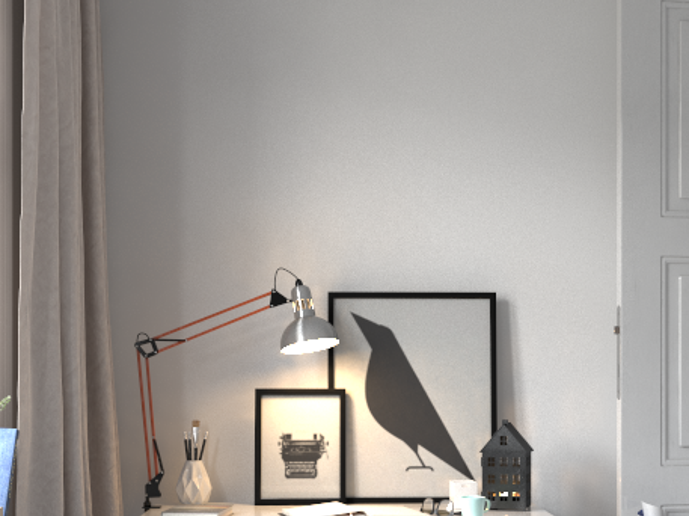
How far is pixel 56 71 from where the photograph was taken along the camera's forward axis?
10.7 ft

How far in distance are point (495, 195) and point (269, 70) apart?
2.50 feet

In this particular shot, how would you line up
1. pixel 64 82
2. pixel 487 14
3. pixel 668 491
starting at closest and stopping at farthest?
1. pixel 64 82
2. pixel 668 491
3. pixel 487 14

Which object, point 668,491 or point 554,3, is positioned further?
point 554,3

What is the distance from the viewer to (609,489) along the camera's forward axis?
154 inches

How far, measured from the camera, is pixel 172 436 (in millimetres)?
3915

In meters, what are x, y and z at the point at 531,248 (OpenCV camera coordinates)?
(0.56, -0.03, 3.98)

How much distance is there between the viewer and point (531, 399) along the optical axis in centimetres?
394

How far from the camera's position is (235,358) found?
155 inches

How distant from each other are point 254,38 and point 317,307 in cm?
81

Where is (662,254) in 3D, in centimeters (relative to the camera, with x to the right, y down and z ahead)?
(92, -1, 384)

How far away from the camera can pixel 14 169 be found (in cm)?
340

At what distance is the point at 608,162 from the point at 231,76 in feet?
3.76

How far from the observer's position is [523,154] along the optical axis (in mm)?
4000

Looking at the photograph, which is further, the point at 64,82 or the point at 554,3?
the point at 554,3

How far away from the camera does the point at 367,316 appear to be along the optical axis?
390 centimetres

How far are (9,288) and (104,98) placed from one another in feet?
3.14

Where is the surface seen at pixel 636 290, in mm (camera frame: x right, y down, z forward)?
(840, 93, 3818)

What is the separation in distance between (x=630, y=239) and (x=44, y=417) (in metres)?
1.72

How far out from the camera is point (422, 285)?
13.0ft

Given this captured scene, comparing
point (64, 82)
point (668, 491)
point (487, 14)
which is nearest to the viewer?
point (64, 82)

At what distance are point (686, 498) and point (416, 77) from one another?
1.47m

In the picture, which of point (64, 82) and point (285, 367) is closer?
point (64, 82)
